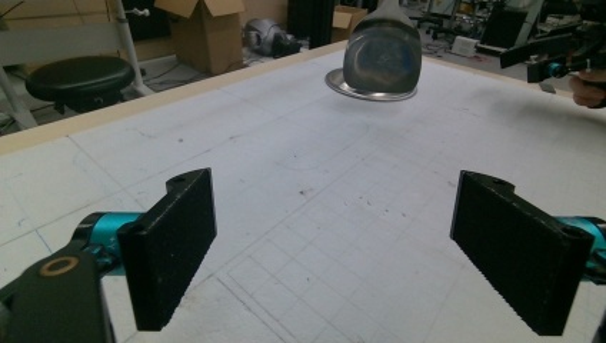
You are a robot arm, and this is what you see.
- Depth-wise, which is further back, point (97, 205) or point (515, 133)?
= point (515, 133)
- Estimate depth: point (459, 62). Measure in cm. Digits only.
= 282
- Determine whether point (80, 119) is positioned farther from the camera than point (257, 320). (Y/N)
= Y
- Is point (388, 63) in excess of 20cm from the lens? (Y/N)
= Y
